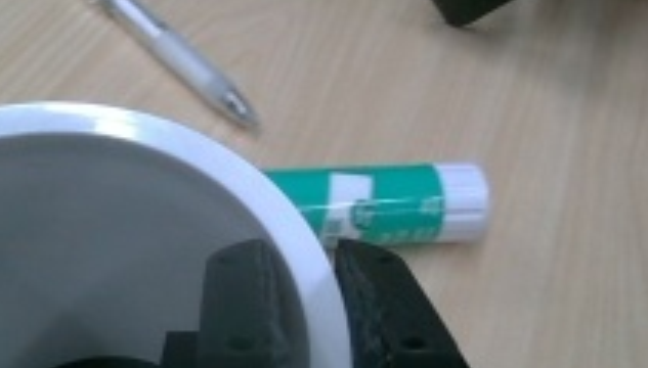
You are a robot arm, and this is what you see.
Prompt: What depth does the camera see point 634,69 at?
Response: 30.8 cm

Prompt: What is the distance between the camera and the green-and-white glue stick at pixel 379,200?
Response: 20.4 cm

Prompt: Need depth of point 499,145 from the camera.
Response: 26.4 cm

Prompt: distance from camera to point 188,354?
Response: 8.4 cm

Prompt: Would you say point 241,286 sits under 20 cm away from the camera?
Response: yep

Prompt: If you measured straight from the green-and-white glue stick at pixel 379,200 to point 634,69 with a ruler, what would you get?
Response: 16.2 cm

